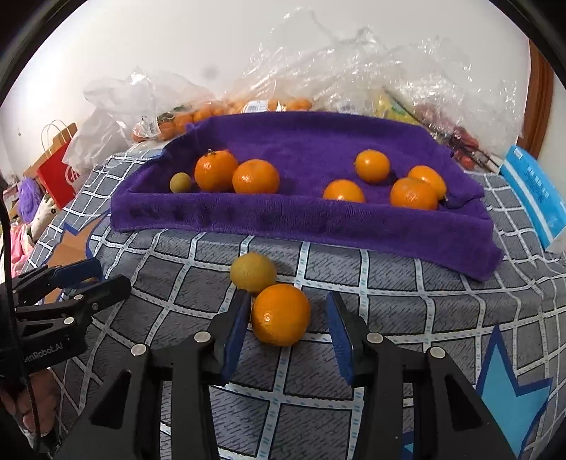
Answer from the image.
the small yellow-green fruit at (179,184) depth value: 0.196 metres
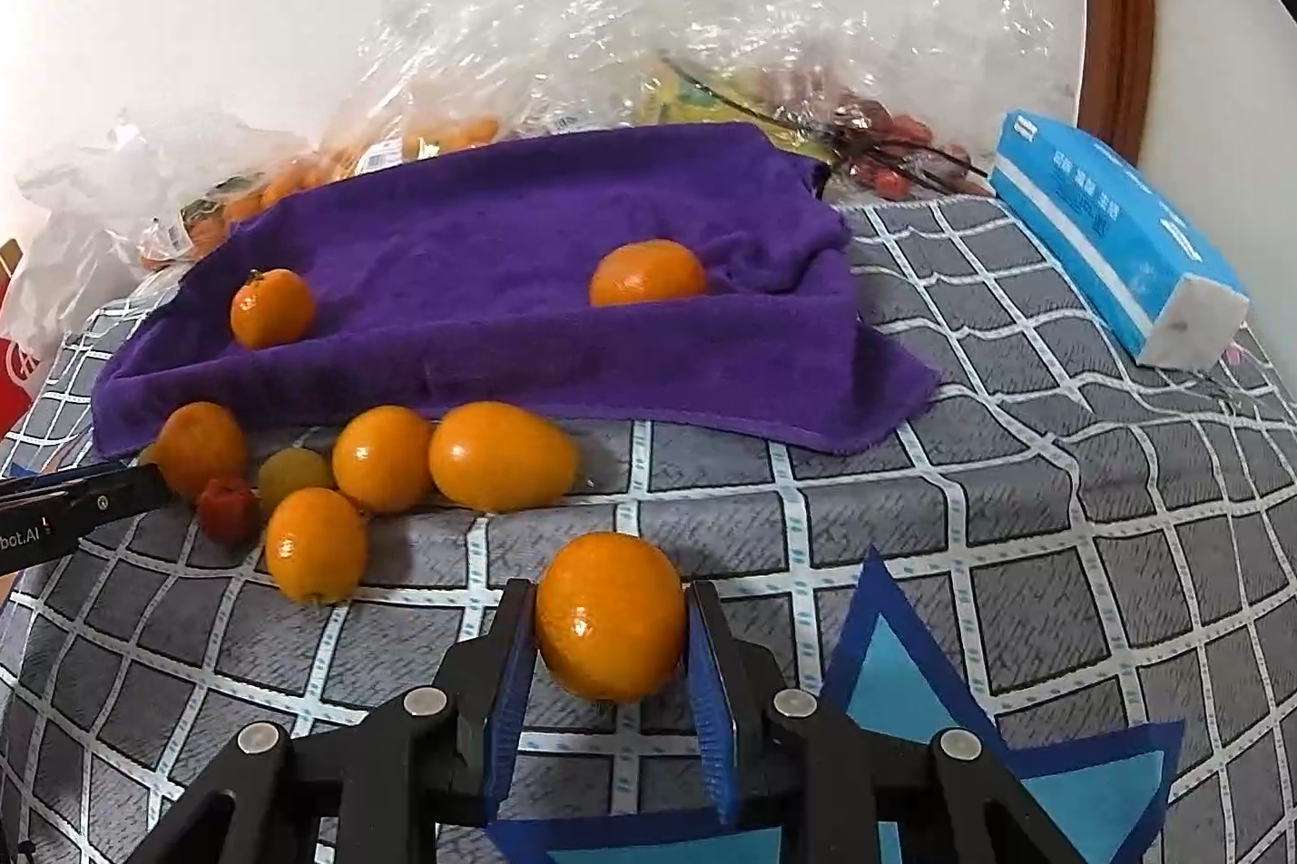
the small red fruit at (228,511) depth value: 0.157 metres
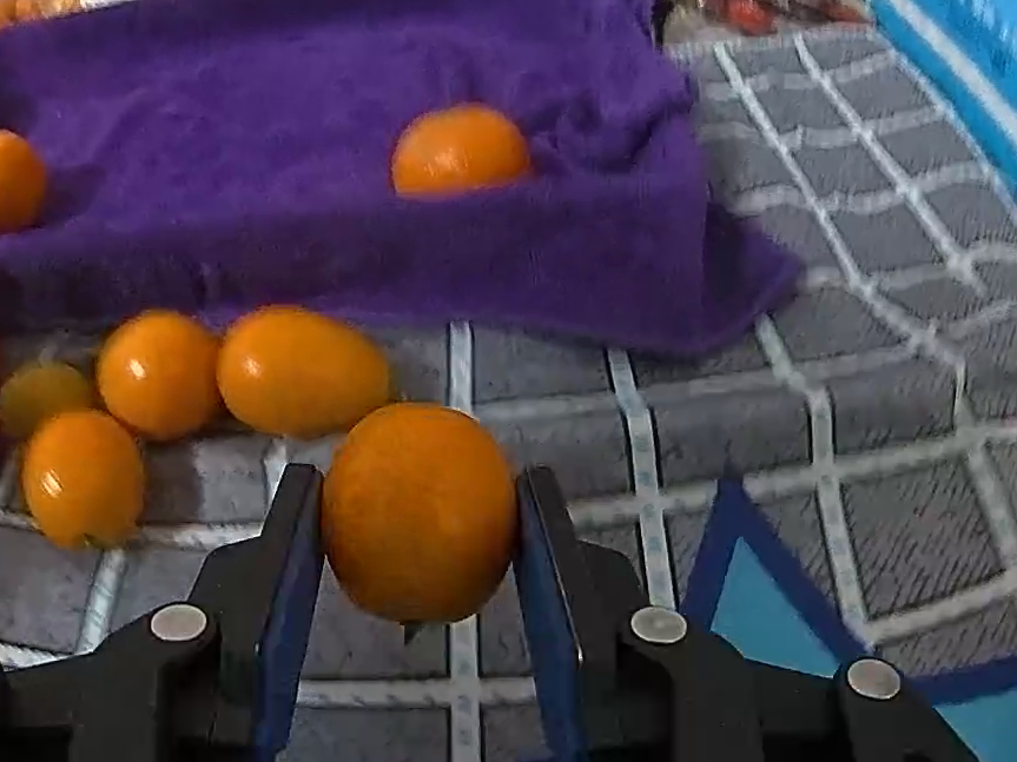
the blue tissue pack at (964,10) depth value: 0.219 metres
